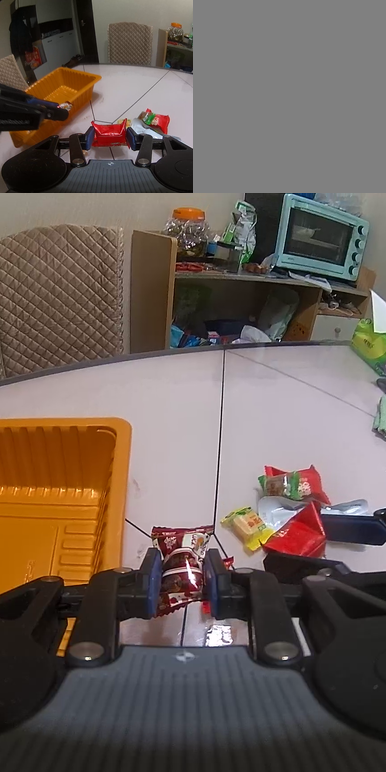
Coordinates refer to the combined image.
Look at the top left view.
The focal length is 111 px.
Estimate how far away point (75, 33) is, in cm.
251.7
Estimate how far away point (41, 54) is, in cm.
174.1
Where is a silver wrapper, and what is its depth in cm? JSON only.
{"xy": [142, 127], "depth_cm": 22.4}
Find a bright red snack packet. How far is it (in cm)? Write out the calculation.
Pixel: (109, 134)
Edges: (109, 124), (110, 147)
Span in the image = sqrt((110 - 109)^2 + (147 - 124)^2) = 23 px
Actual span ≈ 3.0 cm
Distance from the camera = focal length * actual span / span in the image = 111 * 3.0 / 23 = 14.5 cm
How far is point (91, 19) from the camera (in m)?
2.282
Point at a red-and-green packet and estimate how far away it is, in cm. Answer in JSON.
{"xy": [155, 121], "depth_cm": 22.2}
